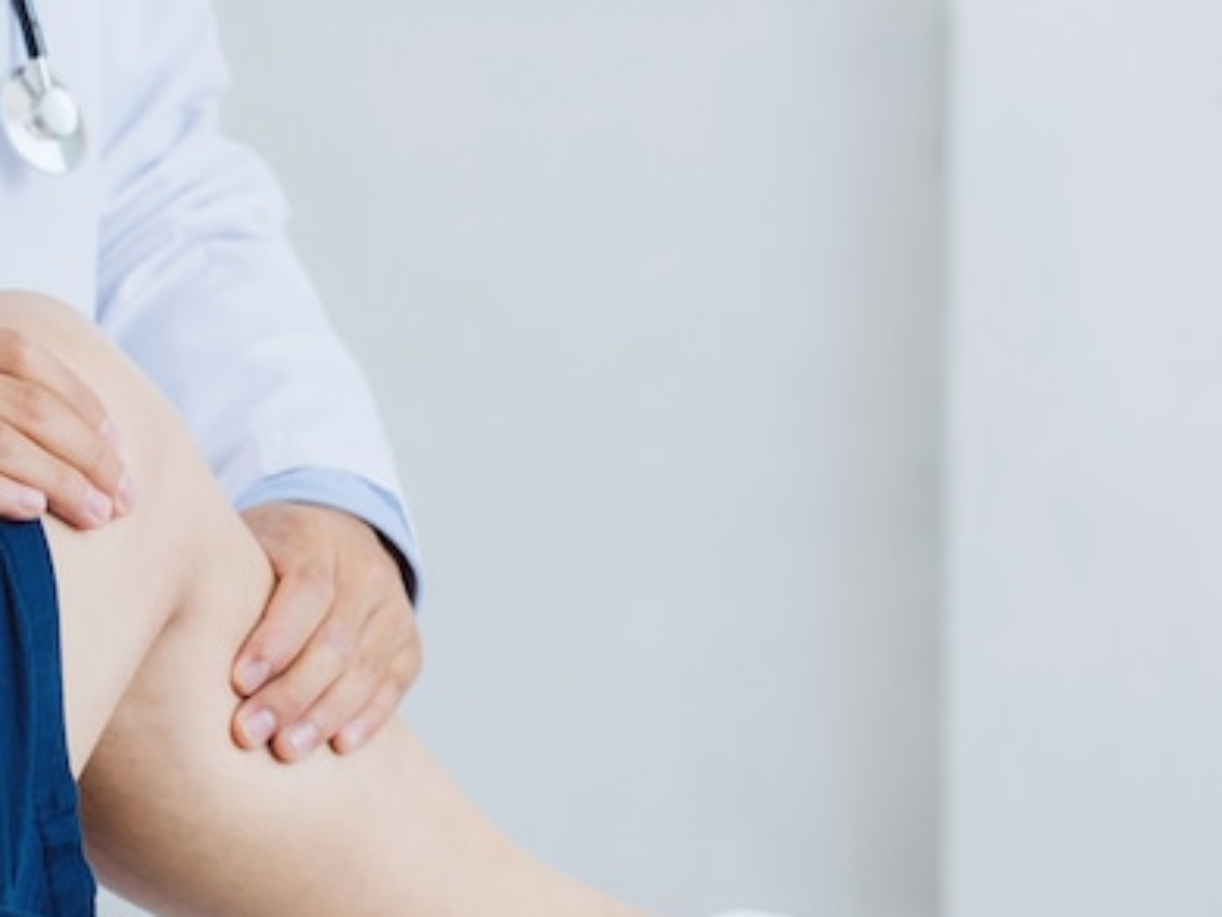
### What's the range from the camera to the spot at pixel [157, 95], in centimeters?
177

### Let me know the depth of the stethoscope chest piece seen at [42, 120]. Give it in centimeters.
162

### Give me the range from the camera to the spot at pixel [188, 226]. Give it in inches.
70

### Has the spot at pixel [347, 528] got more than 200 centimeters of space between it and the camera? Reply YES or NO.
NO

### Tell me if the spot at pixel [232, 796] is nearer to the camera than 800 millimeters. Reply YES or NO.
NO

